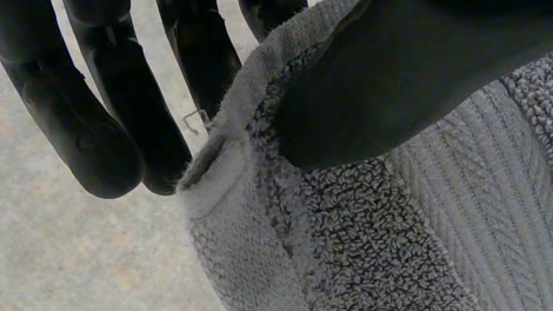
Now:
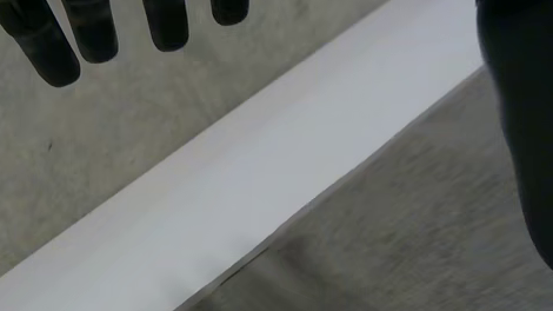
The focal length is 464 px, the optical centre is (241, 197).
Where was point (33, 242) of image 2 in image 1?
out of view
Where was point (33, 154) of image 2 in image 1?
[184, 268]
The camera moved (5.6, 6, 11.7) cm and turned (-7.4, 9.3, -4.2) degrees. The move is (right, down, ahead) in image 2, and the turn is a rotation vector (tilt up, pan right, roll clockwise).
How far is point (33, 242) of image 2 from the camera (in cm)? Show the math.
In image 1: out of view, so can't triangulate
Depth ~ 59.9 cm
